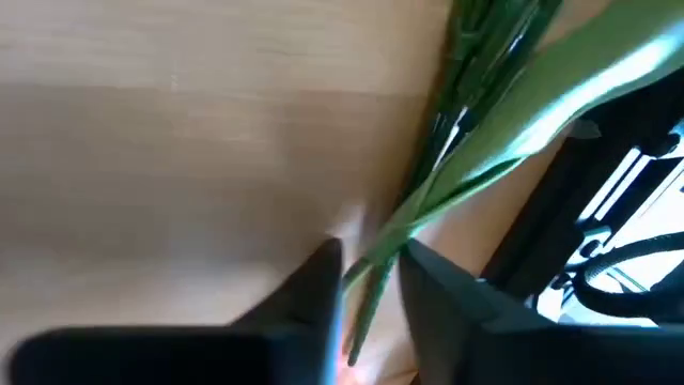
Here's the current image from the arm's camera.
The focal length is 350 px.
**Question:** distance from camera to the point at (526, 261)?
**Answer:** about 15.7cm

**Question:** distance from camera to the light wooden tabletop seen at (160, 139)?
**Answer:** about 7.1cm

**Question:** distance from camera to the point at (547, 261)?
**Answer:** about 14.9cm

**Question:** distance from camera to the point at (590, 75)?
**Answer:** about 8.7cm

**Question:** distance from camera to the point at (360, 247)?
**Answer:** about 12.1cm

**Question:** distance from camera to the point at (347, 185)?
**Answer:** about 10.1cm

